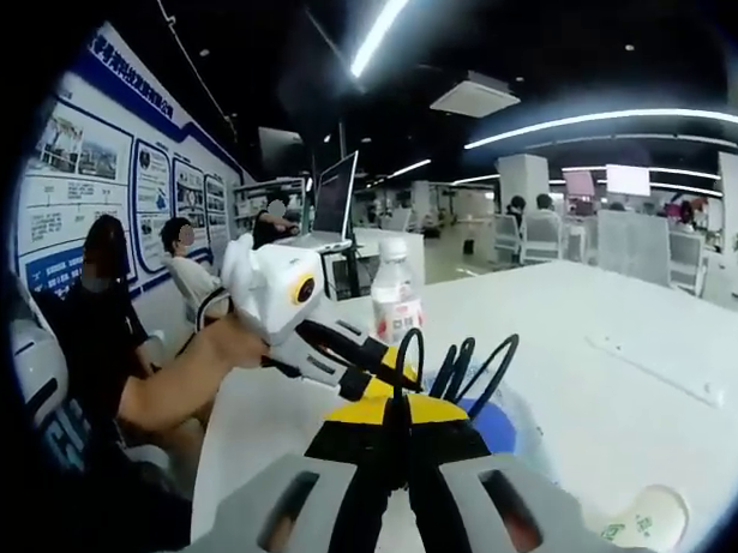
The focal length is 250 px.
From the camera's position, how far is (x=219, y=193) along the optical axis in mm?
3476

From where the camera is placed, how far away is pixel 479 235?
4341 mm

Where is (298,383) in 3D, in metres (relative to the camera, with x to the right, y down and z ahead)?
(-0.102, 0.149, 0.327)

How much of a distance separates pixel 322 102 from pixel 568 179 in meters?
3.56

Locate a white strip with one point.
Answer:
(660, 373)

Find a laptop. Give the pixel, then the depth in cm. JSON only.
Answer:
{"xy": [335, 194], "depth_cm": 72.1}

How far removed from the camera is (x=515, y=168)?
4140mm

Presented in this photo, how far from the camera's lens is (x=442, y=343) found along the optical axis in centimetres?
39.3

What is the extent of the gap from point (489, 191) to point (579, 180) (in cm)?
230.3

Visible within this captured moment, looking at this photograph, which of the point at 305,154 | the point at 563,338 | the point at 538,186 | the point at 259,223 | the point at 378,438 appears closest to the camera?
the point at 378,438

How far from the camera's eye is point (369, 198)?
5.21 metres

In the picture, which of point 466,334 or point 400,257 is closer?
point 400,257

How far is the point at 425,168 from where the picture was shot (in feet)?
15.81

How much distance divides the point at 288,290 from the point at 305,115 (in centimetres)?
84.1

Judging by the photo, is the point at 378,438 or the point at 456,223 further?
the point at 456,223

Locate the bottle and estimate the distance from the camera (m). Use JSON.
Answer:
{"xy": [397, 304], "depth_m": 0.280}

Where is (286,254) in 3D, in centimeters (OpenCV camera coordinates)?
(-6.4, -1.7, 19.0)

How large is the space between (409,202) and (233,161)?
380.2 cm

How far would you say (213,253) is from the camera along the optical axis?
309.7cm

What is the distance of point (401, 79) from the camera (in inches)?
98.12
